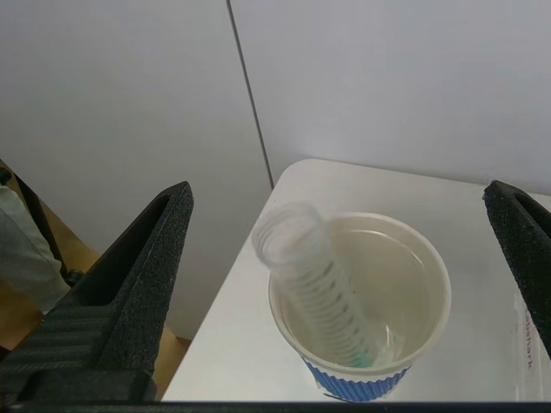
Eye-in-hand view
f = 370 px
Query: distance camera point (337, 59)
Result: About 28.1 centimetres from the camera.
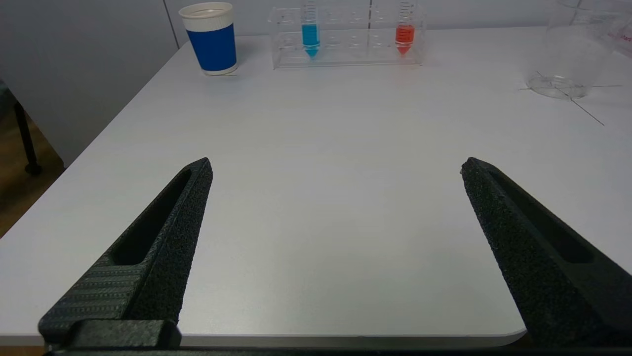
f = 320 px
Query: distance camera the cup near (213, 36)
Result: About 47.0 centimetres from the camera.
